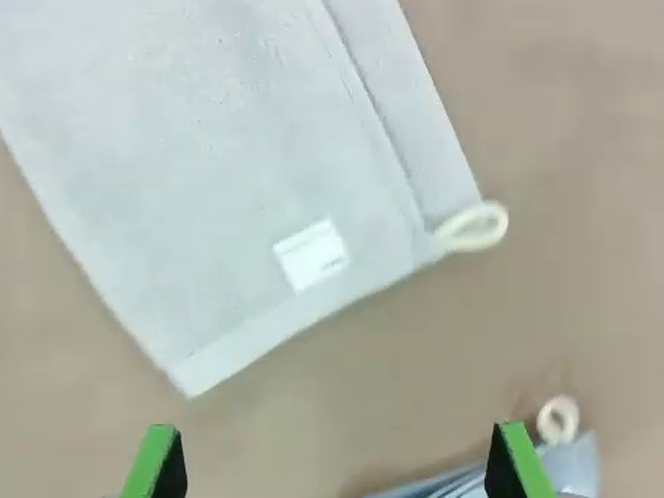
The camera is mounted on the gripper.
> How far back from the lens is the surface at x=429, y=62? (in inches)
9.6 in
> Check whether the distance from the camera to the surface at x=396, y=166 exceeds 6.7 in. (Y/N)
Y
> 20 in: is the surface at x=655, y=150 farther than that from the camera? (Y/N)
N
> Would the surface at x=30, y=317 be more than 5 in from the camera in this shot? (Y/N)
Y
> What's the depth to the surface at x=639, y=132? (in inches)
10.3 in
> depth from camera for the surface at x=421, y=371
(in inches)
11.7 in
> Taking 8.7 in as the threshold, is the surface at x=568, y=473 beyond it from the camera? (Y/N)
Y
